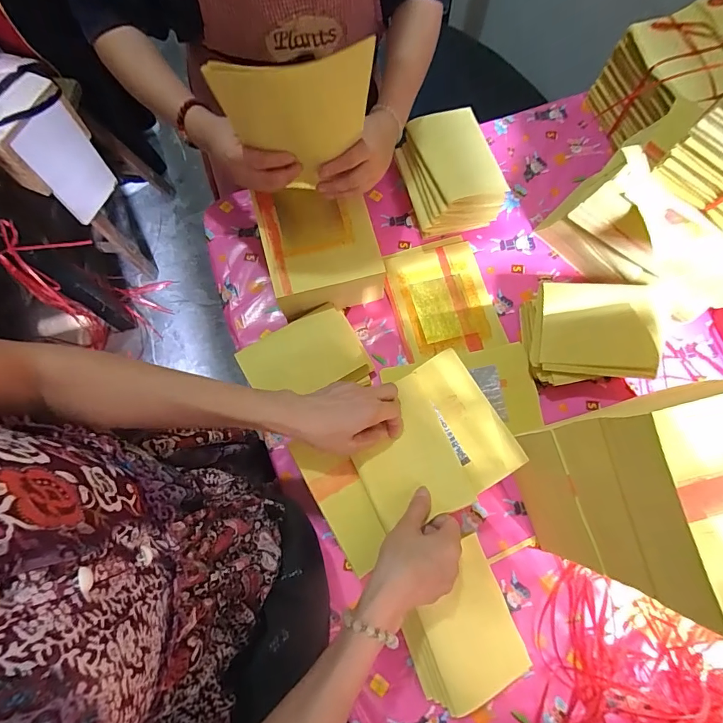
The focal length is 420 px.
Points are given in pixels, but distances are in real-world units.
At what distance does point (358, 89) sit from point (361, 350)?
1.036ft

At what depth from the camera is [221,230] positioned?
27.53 inches

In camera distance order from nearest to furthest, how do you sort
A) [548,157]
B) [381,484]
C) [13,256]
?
[381,484]
[548,157]
[13,256]

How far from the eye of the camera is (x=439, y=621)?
1.606 ft

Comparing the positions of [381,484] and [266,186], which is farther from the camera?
[266,186]

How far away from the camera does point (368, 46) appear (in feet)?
1.246

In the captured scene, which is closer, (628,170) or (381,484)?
(381,484)

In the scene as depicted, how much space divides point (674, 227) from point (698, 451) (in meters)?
0.339

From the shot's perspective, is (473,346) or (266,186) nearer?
(266,186)

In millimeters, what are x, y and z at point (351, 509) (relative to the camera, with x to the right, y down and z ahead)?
(-11, 161, 451)

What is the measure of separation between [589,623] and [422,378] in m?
0.403

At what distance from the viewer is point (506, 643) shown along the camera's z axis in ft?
1.632

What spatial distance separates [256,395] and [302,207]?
0.313 m

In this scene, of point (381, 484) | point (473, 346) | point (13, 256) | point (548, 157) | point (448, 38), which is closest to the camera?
point (381, 484)

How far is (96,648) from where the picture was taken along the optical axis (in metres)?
0.206

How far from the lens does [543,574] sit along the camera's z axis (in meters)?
0.569

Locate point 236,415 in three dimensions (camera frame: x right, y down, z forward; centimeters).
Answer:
(-11.7, 5.0, 38.9)

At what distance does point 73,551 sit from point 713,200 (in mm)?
690

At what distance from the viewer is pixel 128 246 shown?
136.8 cm

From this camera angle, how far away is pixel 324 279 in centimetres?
58.2

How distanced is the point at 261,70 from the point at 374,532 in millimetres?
457

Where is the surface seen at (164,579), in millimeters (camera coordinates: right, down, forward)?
(-137, 151, 289)

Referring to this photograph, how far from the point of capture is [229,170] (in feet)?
1.706
